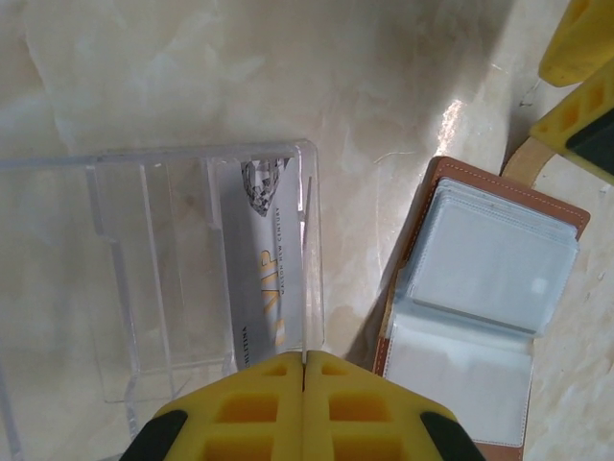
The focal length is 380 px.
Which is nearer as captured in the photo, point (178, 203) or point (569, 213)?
point (178, 203)

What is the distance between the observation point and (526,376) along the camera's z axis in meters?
0.218

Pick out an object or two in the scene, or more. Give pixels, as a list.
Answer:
- clear tray (192, 154)

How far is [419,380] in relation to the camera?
0.203 metres

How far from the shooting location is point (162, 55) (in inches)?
6.24

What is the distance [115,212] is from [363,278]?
12.4 cm

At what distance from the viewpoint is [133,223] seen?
0.170 m

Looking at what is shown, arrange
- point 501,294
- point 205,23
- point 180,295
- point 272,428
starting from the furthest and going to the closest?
point 501,294 → point 180,295 → point 205,23 → point 272,428

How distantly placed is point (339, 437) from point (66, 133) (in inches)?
6.35

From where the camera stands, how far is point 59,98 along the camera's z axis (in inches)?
6.06

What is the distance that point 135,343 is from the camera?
181 millimetres

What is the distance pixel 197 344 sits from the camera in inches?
7.39

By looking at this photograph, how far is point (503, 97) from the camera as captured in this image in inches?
7.71

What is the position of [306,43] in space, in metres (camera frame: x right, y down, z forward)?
(0.003, -0.086, 0.170)

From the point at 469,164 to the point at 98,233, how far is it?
0.187 meters

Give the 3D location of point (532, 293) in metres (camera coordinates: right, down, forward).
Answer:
(0.130, 0.033, 0.209)

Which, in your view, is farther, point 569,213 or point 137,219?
point 569,213

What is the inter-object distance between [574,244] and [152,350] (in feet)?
0.773
